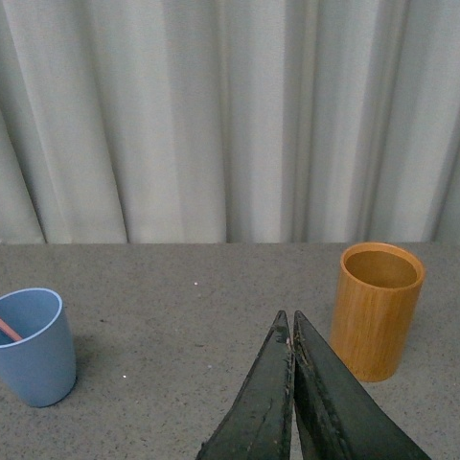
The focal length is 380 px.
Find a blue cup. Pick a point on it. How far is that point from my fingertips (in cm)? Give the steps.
Where the fingertips would meet: at (278, 320), depth ≈ 10.0 cm
Blue cup: at (35, 364), depth ≈ 34.4 cm
Ahead = object depth - fingertip depth = 34.4 - 10.0 = 24.4 cm
Right of the fingertips ≈ -20.1 cm
Down from the fingertips ≈ 9.6 cm
Total distance = √(ahead² + right² + down²) = √(24.4² + (-20.1)² + 9.6²) = 33.0 cm
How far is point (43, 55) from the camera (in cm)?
48.3
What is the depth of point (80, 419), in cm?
37.4
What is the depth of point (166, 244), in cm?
64.2
